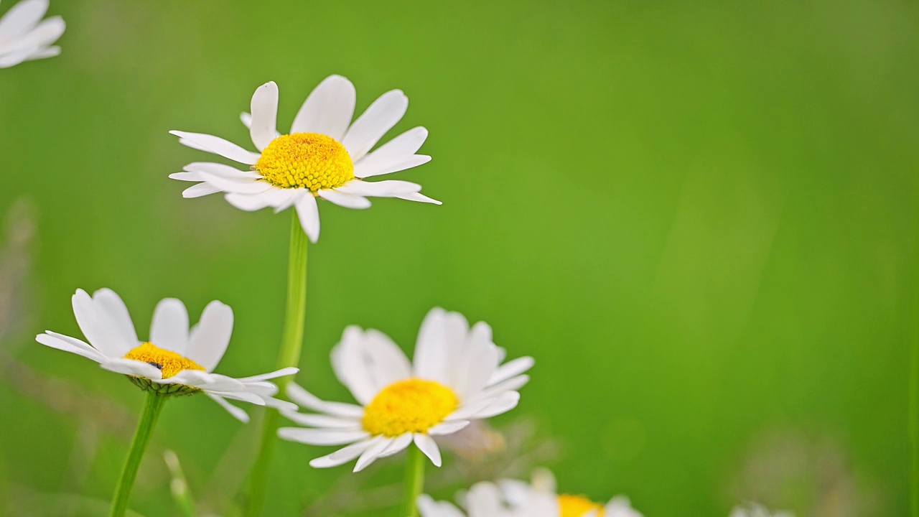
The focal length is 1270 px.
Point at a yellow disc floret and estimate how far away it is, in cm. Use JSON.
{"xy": [409, 408], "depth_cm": 20.1}
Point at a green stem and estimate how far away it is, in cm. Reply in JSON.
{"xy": [284, 360], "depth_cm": 19.8}
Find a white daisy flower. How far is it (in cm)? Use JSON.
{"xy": [311, 154], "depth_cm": 19.3}
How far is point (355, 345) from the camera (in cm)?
22.2
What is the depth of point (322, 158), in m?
0.193
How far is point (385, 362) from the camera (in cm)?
22.6
